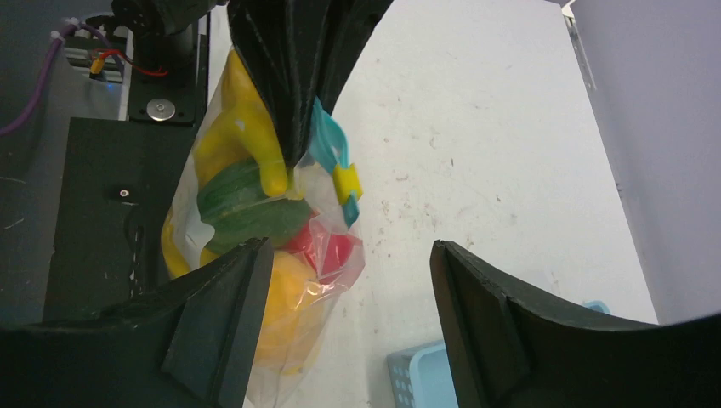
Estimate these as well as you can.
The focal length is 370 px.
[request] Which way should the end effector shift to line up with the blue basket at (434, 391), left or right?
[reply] right
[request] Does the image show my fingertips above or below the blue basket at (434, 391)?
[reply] above
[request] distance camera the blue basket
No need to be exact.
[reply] 440 millimeters
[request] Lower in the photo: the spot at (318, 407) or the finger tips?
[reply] the spot at (318, 407)
